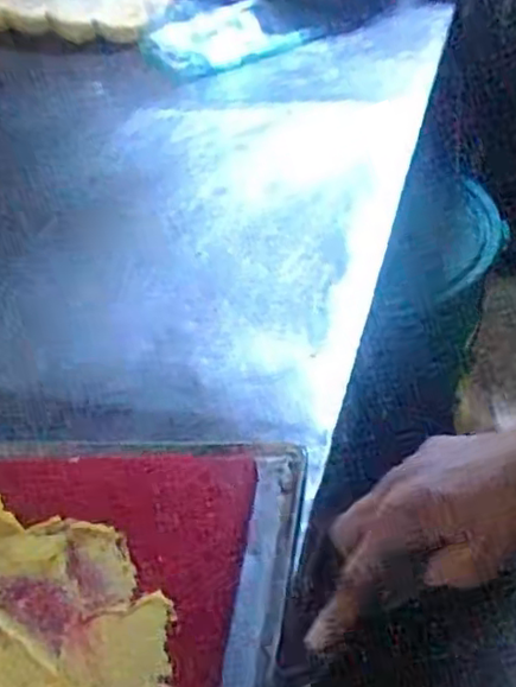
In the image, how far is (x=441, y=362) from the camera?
4.109 feet

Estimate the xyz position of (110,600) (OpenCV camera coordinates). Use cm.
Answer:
(-9.1, 16.1, 47.8)

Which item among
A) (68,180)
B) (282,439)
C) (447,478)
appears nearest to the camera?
(447,478)

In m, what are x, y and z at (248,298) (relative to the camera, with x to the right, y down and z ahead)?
(-0.008, -0.044, 0.751)

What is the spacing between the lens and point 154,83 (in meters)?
1.119

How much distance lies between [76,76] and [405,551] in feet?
3.206

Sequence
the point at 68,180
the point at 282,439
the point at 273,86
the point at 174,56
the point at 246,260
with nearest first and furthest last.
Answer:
the point at 282,439
the point at 246,260
the point at 68,180
the point at 273,86
the point at 174,56

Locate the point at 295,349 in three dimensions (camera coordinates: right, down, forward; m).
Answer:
(0.035, 0.006, 0.687)

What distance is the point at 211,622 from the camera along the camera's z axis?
46.5 centimetres

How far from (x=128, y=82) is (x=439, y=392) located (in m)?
0.687

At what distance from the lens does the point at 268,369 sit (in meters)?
0.669

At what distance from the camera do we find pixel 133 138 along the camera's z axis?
1.007 m

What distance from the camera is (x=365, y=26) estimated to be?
3.849ft

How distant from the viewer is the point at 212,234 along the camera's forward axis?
0.830m

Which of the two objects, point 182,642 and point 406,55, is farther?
point 406,55

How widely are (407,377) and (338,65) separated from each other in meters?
0.497

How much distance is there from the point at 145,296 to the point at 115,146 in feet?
0.983

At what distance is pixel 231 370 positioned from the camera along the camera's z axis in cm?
67.2

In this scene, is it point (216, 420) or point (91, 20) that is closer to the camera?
point (216, 420)

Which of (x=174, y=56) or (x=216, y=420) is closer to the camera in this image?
(x=216, y=420)

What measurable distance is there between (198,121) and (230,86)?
11.0cm

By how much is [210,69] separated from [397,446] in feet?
2.177

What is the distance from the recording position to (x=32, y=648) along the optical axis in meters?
0.467
